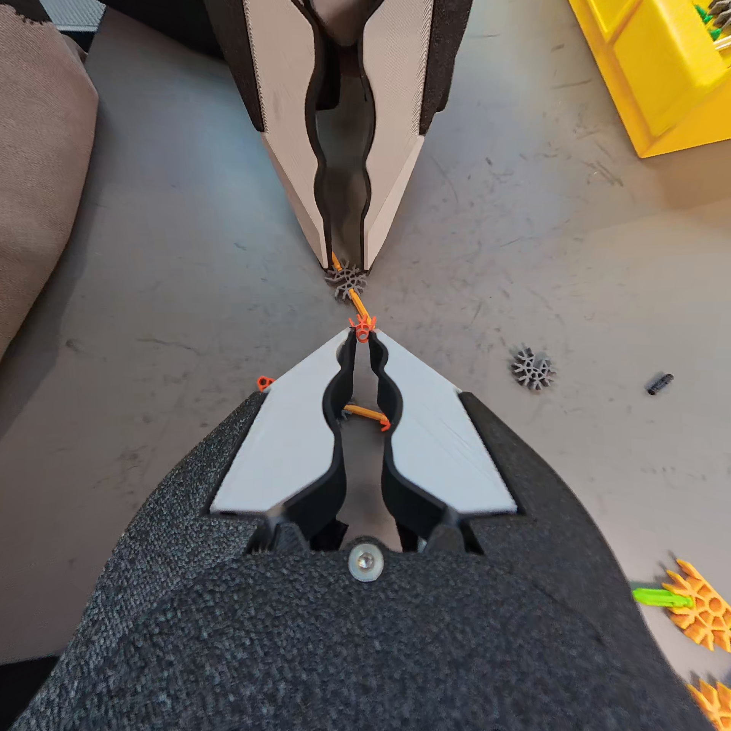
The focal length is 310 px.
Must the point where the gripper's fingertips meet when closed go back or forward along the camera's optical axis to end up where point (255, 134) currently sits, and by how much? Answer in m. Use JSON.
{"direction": "forward", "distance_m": 0.036}

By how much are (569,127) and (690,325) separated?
13.8 cm

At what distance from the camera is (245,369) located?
0.543 ft

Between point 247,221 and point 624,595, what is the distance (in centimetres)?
21.1

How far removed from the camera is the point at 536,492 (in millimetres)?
67

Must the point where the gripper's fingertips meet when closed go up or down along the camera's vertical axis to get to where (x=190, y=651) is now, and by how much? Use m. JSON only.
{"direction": "down", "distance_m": 0.054}

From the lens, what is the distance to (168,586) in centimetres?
5.2

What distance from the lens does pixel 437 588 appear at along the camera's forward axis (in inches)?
1.91

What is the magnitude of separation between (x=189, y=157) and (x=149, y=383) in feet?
0.454

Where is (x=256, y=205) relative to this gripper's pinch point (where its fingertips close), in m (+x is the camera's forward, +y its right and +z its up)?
(0.029, -0.065, 0.081)

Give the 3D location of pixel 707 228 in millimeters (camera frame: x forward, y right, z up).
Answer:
(180, 201, 80)

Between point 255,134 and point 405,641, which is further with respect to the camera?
point 255,134

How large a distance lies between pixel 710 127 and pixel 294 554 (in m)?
0.283

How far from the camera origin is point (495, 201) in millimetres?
183

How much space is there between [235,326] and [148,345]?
0.157 ft

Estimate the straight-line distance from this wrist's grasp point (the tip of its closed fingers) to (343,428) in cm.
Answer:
5.0

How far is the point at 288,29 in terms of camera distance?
112mm

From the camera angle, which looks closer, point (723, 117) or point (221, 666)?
point (221, 666)

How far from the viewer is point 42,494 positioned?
0.507 feet

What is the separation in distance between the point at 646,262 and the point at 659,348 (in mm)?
51

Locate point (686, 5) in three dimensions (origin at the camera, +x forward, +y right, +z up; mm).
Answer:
(141, 148, 165)

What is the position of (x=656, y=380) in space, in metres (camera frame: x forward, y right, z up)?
(0.165, 0.157, -0.008)

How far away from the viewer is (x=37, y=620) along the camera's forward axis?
145 millimetres

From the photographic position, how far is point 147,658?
0.042 m

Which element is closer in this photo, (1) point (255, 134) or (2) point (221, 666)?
(2) point (221, 666)
